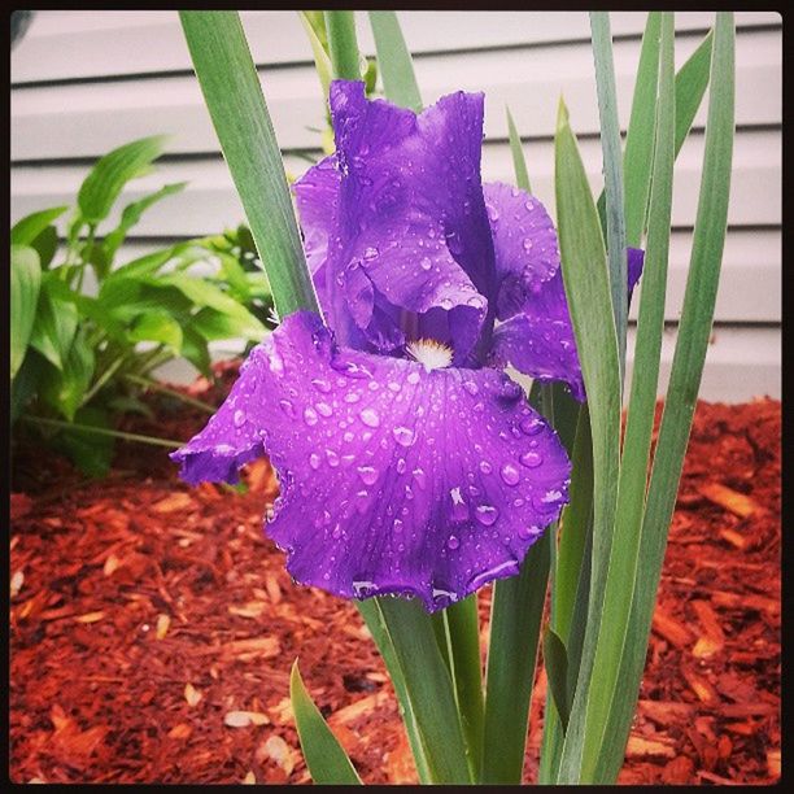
### Where along the depth axis is the purple iris flower, counting from the camera?
About 41.6 cm.

### What's the distance from my viewpoint to the spot at pixel (540, 318)?
About 43.8 cm.

### How far away does the spot at pixel (577, 563) sit from the point where this was shot?
About 46.9 cm.

### depth of the spot at pixel (724, 592)
About 61.8 cm.

### Give me the depth of the spot at pixel (576, 75).
About 58.1 cm.

